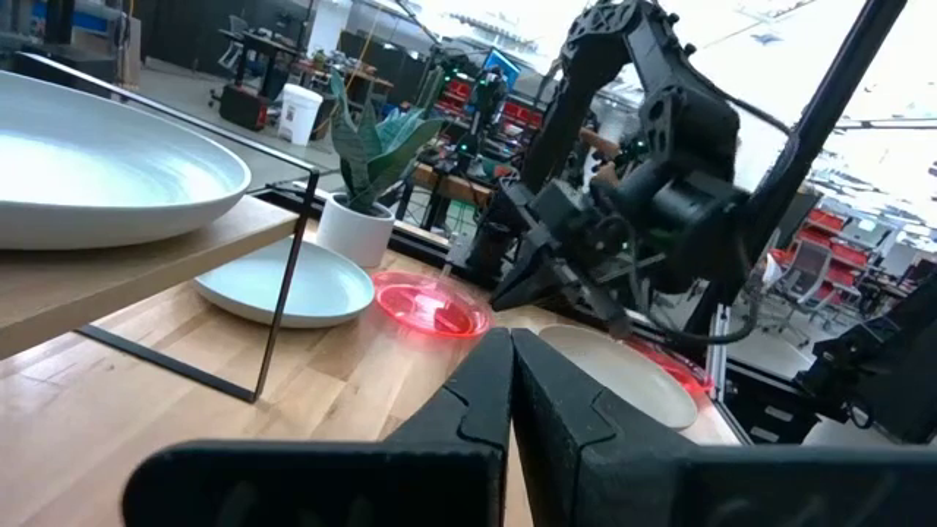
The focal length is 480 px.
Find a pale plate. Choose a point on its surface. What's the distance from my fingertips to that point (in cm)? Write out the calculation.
Where the fingertips would meet: at (515, 350), depth ≈ 11.0 cm
Pale plate: at (625, 372), depth ≈ 60.8 cm
Ahead = object depth − fingertip depth = 60.8 − 11.0 = 49.8 cm
Right of the fingertips ≈ 18.8 cm
Down from the fingertips ≈ 11.7 cm
Total distance = √(ahead² + right² + down²) = √(49.8² + 18.8² + 11.7²) = 54.5 cm
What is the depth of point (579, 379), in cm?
7.7
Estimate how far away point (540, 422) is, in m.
0.076
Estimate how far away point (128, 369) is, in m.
0.322
